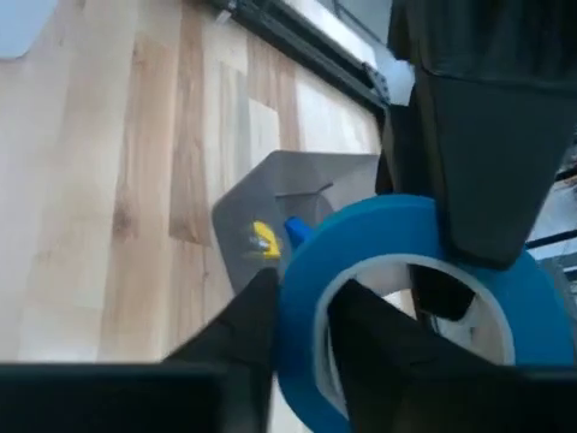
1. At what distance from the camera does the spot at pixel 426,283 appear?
9.8 centimeters.
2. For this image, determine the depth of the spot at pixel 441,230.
8.4 centimeters.
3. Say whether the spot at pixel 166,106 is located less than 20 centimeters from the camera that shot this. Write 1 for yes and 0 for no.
0
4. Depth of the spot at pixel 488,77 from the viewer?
7.2 centimeters.
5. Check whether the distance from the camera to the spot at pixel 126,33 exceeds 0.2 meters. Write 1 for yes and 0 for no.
1
